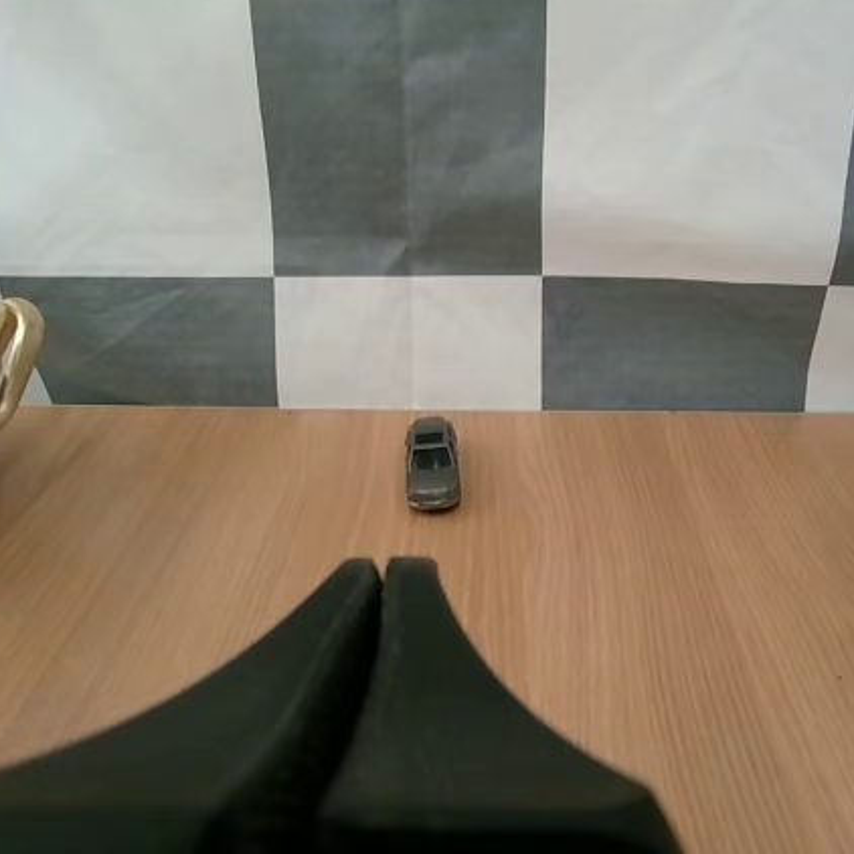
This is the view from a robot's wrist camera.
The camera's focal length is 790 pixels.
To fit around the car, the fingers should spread 2.5 cm.
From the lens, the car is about 39.5 cm away.
